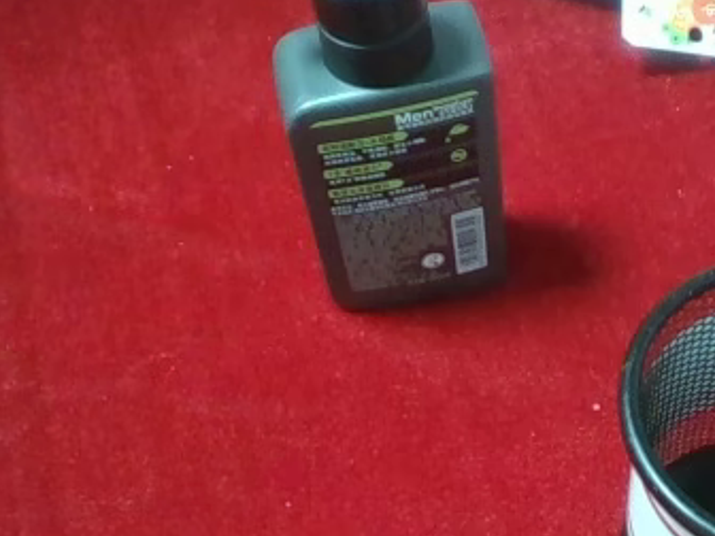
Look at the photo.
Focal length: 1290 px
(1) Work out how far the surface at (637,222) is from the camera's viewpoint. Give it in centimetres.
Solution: About 47.7 cm.
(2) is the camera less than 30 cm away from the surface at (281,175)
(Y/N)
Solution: N.
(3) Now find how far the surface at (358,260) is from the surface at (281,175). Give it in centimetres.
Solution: About 8.4 cm.
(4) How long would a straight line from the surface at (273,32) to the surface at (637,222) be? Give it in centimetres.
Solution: About 18.3 cm.
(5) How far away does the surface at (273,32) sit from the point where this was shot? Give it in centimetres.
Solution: About 56.4 cm.
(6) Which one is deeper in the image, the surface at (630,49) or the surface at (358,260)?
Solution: The surface at (630,49).
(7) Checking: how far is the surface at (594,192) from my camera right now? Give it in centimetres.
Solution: About 48.8 cm.
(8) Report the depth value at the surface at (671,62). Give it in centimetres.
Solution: About 52.6 cm.
